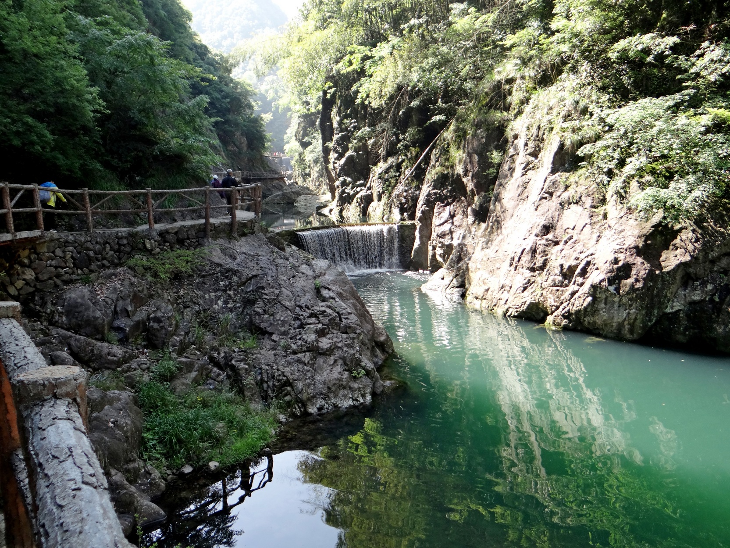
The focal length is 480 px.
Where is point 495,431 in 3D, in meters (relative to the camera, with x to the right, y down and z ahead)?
(2.19, 2.63, 7.96)

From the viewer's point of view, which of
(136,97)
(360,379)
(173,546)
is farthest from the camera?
(136,97)

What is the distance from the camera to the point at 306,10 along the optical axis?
32656mm

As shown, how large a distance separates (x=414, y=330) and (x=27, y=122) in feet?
32.0

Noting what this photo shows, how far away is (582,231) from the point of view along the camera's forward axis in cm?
1232

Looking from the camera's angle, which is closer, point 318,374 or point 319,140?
point 318,374

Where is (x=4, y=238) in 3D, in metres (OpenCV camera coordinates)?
(-5.08, -0.50, 6.69)

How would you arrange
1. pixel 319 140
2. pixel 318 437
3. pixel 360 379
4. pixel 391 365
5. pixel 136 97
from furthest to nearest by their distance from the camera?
pixel 319 140 → pixel 136 97 → pixel 391 365 → pixel 360 379 → pixel 318 437

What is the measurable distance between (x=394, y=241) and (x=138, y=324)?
14710 mm

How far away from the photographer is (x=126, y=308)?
7.96 meters

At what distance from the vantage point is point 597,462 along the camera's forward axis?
7043 millimetres

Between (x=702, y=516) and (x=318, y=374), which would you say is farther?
(x=318, y=374)

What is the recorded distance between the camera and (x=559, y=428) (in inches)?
319

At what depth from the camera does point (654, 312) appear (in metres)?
11.1

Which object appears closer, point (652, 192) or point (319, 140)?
point (652, 192)

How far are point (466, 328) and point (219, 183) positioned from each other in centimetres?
843

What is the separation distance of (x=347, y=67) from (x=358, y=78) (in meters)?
1.35

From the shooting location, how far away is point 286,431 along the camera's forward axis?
7598mm

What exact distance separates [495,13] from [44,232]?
1779 cm

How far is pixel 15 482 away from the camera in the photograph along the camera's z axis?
2.99m

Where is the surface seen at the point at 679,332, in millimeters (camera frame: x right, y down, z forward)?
(7306, 1365, 11047)

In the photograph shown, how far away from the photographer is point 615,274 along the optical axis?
1125 cm

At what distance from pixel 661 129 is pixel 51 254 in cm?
1237
